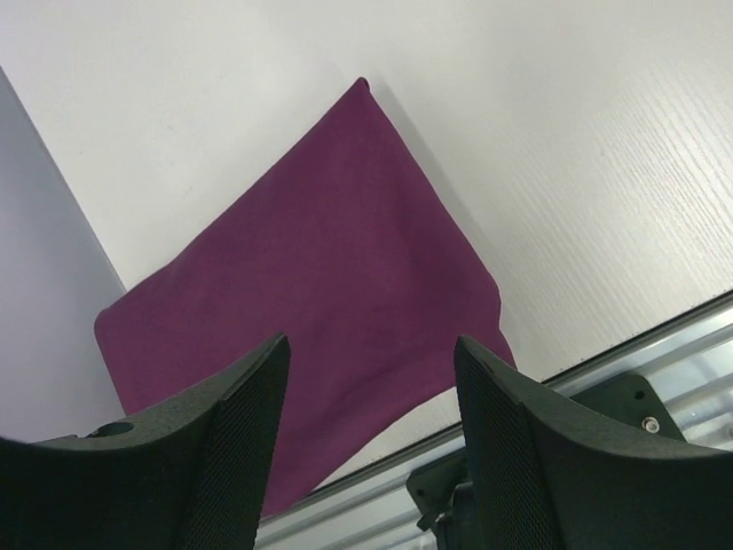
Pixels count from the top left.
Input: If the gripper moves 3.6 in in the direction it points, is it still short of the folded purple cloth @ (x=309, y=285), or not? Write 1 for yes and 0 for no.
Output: 1
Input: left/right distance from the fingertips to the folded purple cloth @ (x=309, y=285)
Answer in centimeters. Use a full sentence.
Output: Seen from the wrist camera, the folded purple cloth @ (x=309, y=285) is offset from the fingertips by 5 cm to the left.
